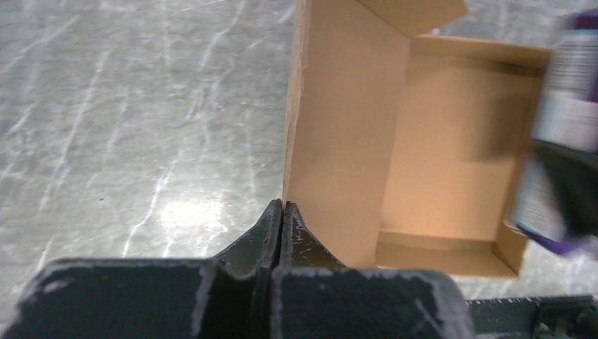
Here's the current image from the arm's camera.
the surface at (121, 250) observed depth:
361 millimeters
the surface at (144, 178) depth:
348 millimeters
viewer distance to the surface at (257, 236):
97 millimeters
